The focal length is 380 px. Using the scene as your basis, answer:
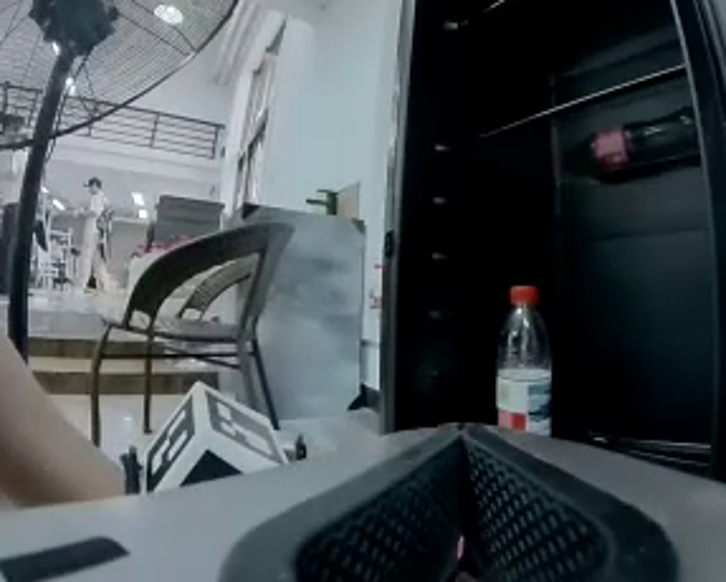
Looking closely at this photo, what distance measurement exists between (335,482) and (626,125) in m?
0.570

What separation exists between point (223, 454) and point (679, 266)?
0.546 metres

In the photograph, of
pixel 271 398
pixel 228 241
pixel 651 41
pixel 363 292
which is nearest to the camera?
pixel 651 41

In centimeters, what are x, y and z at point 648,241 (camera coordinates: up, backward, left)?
(6.4, -44.0, -40.4)

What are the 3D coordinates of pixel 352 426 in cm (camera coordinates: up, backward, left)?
(-52.7, -149.3, 5.2)

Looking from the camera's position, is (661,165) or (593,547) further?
(661,165)

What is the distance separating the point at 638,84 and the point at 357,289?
1380mm

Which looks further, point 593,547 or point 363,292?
point 363,292

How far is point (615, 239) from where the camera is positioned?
487 mm

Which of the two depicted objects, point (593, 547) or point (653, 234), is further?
point (653, 234)

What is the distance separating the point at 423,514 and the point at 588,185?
1.961 feet

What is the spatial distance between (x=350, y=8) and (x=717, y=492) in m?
2.869

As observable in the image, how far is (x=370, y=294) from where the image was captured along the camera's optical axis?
1.696m

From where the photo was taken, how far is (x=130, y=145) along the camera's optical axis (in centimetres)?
705.8

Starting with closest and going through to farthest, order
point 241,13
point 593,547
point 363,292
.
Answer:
1. point 593,547
2. point 363,292
3. point 241,13

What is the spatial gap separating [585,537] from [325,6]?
351.4 centimetres

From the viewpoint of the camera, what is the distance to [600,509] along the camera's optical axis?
0.064 metres

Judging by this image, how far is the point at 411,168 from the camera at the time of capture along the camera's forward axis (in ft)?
1.471

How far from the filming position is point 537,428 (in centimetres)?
38.6

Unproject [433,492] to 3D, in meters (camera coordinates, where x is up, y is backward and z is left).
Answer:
(-0.055, -0.098, -0.017)

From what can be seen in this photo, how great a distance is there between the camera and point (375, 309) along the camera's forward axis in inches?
65.70

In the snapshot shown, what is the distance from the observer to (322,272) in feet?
5.286

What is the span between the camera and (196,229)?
2.889 m
